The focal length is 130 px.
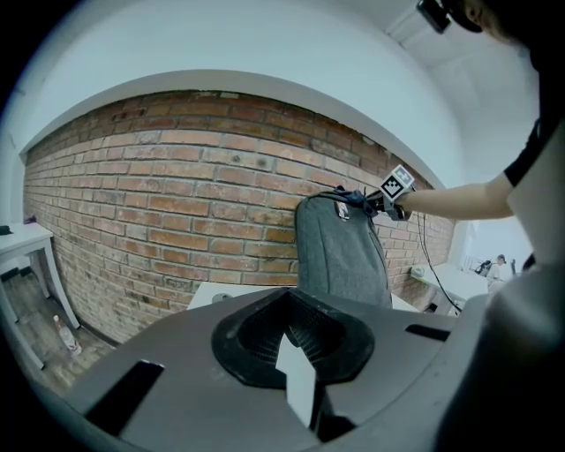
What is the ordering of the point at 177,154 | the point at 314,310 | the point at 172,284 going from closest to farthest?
1. the point at 314,310
2. the point at 177,154
3. the point at 172,284

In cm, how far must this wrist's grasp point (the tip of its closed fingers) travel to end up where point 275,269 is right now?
39.4

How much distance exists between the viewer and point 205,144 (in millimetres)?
364

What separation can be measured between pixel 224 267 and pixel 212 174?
1.058ft

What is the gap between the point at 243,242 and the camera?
0.44m

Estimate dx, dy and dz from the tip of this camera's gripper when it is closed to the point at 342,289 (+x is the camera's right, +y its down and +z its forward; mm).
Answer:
(111, 81, 136)

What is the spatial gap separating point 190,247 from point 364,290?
526mm

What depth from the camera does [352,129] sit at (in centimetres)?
47.7

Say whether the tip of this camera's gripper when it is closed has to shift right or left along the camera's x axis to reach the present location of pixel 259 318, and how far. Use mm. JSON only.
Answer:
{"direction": "left", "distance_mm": 23}

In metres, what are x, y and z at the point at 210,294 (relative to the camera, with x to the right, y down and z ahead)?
(-0.239, 0.226, 0.365)

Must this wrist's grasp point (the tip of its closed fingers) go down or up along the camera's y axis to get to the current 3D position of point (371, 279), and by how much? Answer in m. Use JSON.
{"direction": "down", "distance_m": 0.076}

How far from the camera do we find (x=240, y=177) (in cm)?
41.0

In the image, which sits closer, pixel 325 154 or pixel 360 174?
pixel 325 154

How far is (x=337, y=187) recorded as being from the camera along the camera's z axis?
48.7 centimetres

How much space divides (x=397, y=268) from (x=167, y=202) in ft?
4.04

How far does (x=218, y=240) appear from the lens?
16.51 inches

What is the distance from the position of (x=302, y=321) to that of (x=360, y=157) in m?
0.65

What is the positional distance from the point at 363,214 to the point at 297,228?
0.25 metres

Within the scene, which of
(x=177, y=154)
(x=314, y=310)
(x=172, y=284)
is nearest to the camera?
(x=314, y=310)

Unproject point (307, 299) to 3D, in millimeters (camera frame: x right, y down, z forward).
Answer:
(16, 53, 86)

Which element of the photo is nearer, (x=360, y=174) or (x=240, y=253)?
(x=240, y=253)

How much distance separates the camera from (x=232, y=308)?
0.07 m

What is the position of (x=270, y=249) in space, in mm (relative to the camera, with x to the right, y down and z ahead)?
(-52, 90, 467)

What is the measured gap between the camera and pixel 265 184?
43.3 cm

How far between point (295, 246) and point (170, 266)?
1.547ft

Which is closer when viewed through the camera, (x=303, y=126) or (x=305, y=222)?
(x=305, y=222)

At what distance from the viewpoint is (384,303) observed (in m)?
0.26
